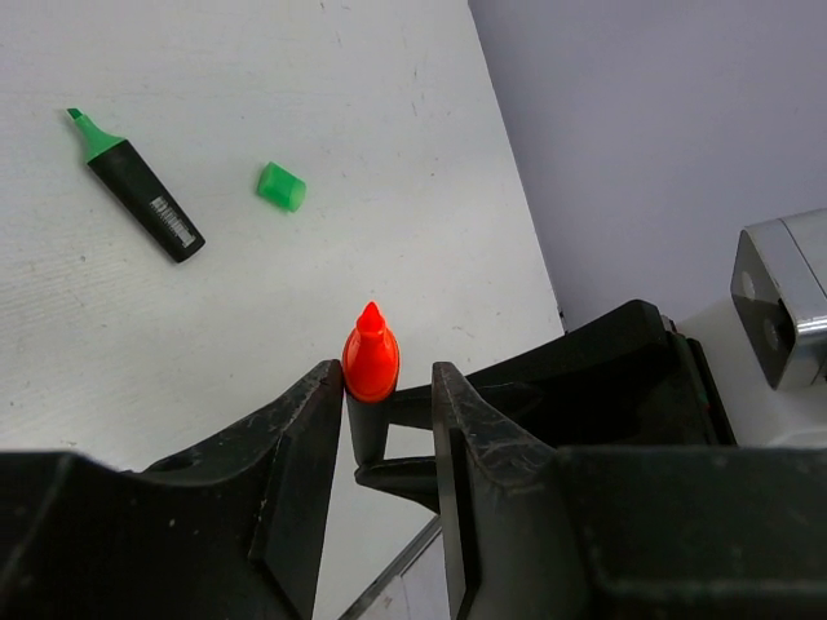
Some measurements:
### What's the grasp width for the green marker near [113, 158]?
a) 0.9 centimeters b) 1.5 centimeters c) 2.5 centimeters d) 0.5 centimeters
c) 2.5 centimeters

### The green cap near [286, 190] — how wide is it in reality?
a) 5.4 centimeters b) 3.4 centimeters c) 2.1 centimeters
b) 3.4 centimeters

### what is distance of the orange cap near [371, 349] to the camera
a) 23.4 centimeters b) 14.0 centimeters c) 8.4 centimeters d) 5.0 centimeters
b) 14.0 centimeters

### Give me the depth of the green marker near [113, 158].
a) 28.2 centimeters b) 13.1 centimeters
a) 28.2 centimeters

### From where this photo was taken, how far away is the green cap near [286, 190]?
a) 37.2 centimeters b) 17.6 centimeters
a) 37.2 centimeters

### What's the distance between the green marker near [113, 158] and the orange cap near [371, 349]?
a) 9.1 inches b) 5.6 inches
a) 9.1 inches

